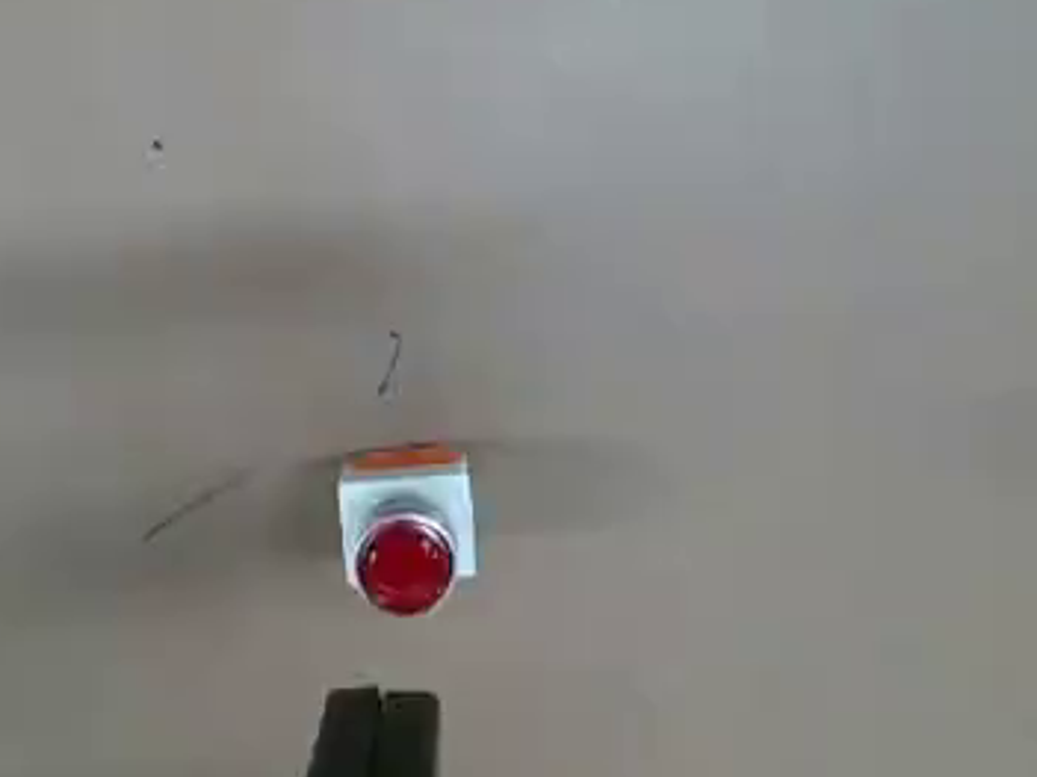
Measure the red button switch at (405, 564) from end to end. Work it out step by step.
Physical size ≈ 2.5 cm
Edges: (384, 609), (427, 522)
Apparent size = √((427 - 384)² + (609 - 522)²) = 97 px
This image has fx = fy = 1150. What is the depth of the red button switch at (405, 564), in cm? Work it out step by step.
Depth = focal length · physical size / apparent size = 1150 · 2.5 / 97 = 29.6 cm
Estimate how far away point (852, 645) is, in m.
0.371
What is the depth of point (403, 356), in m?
0.353
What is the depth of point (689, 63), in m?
0.339
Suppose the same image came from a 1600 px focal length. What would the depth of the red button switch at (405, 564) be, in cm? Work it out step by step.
Depth = focal length · physical size / apparent size = 1600 · 2.5 / 97 = 41.2 cm
